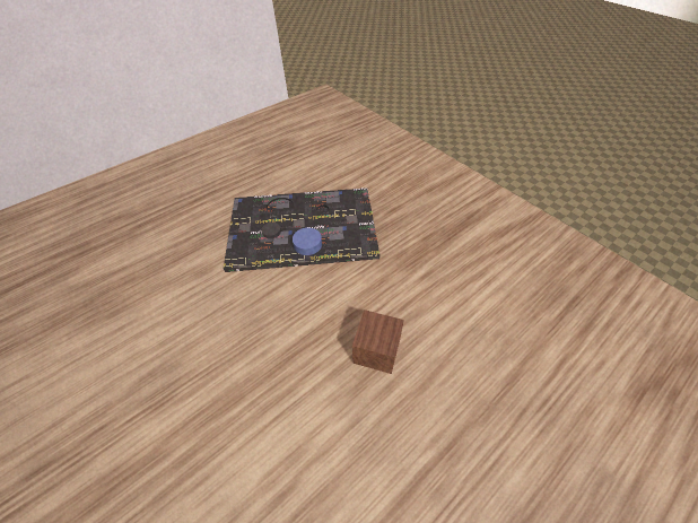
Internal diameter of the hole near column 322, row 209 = 18 millimeters
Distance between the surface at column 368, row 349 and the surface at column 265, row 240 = 216 millimeters
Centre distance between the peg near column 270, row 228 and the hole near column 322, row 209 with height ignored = 78 millimeters
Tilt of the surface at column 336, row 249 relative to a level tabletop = 0°
